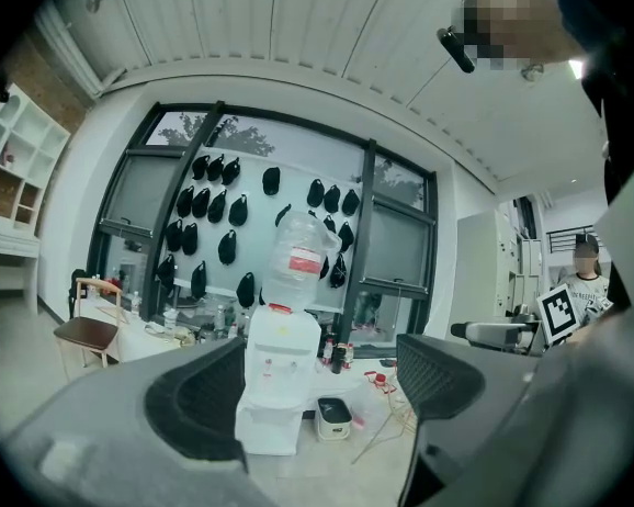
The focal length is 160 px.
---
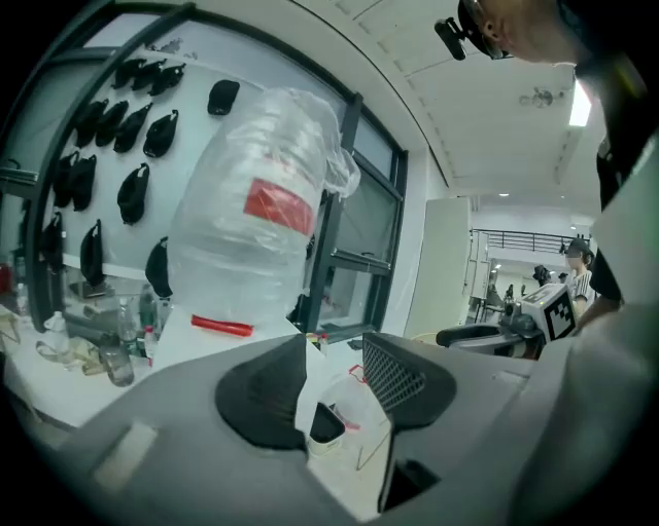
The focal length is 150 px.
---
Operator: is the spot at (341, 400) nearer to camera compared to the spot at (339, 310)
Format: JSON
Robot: {"estimate": true}
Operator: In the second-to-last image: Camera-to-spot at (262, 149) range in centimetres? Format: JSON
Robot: {"estimate_cm": 136}
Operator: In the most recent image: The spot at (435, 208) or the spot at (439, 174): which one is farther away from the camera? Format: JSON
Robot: {"estimate": "spot at (439, 174)"}
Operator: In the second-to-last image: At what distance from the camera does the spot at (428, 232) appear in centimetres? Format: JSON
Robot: {"estimate_cm": 161}
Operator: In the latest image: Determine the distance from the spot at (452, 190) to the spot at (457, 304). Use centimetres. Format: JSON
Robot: {"estimate_cm": 213}
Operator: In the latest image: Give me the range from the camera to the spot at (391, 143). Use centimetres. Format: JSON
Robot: {"estimate_cm": 149}
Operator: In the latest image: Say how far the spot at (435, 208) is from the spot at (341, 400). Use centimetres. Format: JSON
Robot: {"estimate_cm": 176}
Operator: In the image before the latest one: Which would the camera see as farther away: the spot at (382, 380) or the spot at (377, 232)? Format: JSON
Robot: {"estimate": "spot at (377, 232)"}
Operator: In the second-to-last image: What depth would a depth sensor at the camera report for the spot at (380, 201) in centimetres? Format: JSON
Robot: {"estimate_cm": 144}
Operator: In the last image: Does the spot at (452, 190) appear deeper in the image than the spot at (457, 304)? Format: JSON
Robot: {"estimate": true}
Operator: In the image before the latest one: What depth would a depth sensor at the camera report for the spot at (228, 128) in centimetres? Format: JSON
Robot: {"estimate_cm": 131}
